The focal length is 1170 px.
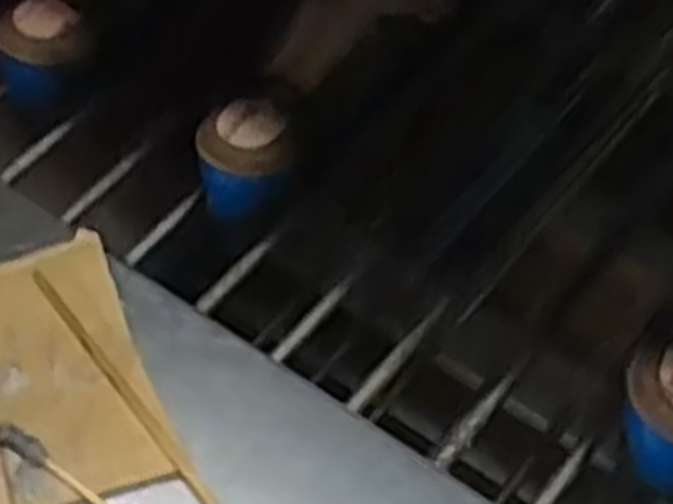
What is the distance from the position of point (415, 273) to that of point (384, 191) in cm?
9.6

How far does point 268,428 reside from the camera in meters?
0.668

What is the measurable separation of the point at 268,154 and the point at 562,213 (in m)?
0.439

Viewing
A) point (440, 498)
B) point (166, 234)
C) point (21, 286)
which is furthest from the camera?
point (166, 234)

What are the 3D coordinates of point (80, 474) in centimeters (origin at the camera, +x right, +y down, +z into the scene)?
(-14.4, 12.5, 64.7)

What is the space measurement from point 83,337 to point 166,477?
0.356ft

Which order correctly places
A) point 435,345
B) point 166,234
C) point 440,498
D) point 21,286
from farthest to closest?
point 435,345, point 166,234, point 21,286, point 440,498

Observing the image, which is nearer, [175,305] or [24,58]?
[175,305]

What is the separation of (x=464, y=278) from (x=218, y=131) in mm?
434

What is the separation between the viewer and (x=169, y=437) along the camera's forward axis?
664 mm

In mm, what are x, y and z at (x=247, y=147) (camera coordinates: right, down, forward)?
(-58, -68, 767)

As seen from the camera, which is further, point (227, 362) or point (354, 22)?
point (354, 22)

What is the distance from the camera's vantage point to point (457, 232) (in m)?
1.167

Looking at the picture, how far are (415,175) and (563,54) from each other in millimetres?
186

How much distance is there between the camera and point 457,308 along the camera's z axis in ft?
3.656

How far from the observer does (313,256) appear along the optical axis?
106.0 cm

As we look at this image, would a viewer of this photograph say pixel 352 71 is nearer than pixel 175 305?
No

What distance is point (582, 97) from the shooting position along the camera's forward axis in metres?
1.155

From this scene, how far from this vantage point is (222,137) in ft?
2.510

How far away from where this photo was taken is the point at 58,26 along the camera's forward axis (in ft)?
2.848

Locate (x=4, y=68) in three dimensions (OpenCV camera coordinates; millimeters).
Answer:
(-245, -135, 865)

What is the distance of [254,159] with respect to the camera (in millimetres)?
773
